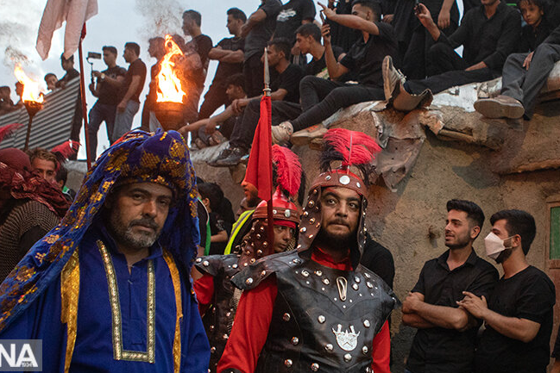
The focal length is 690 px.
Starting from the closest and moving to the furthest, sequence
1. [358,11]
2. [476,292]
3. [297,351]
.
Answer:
[297,351], [476,292], [358,11]

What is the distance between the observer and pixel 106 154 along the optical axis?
2.85 meters

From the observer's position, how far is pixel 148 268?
2.95 metres

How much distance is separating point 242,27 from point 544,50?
20.4 ft

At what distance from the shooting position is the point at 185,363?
2945 mm

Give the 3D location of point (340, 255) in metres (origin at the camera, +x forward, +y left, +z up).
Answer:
(3.69, -0.33, -0.37)

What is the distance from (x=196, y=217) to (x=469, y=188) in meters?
4.00

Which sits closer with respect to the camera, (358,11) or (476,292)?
(476,292)

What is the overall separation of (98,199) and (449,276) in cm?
290

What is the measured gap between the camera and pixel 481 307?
14.6 ft

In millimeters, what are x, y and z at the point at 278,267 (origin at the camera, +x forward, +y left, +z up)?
(3443, 3, -402)

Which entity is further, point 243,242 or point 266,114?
point 243,242

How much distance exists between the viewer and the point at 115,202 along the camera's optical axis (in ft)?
9.54

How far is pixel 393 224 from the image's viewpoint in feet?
20.5

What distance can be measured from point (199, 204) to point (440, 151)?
150 inches

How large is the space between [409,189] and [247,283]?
3.18 meters

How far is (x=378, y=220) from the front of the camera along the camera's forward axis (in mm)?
6285

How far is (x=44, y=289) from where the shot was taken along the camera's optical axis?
2.64 metres

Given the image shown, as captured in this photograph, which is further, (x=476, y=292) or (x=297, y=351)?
(x=476, y=292)

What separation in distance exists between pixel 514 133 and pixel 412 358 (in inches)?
104

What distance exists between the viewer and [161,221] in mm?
2894

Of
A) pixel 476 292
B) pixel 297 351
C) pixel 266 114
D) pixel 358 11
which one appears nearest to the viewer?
pixel 297 351

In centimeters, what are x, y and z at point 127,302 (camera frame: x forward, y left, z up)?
(279, 59, -45)
